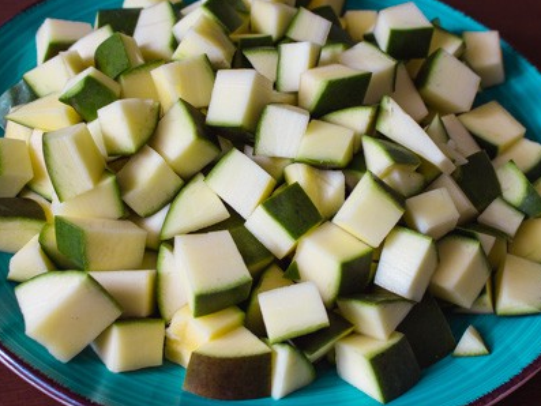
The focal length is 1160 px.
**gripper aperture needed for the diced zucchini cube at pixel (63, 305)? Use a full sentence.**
The physical width of the diced zucchini cube at pixel (63, 305) comes out to 1.1 in.

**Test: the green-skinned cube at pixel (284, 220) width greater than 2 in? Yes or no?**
No

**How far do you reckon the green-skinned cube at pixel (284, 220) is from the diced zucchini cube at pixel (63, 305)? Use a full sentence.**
The straight-line distance between the green-skinned cube at pixel (284, 220) and the diced zucchini cube at pixel (63, 305) is 3.1 in.

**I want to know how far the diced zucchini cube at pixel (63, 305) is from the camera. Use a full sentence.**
The z-distance from the camera to the diced zucchini cube at pixel (63, 305) is 14.8 in.

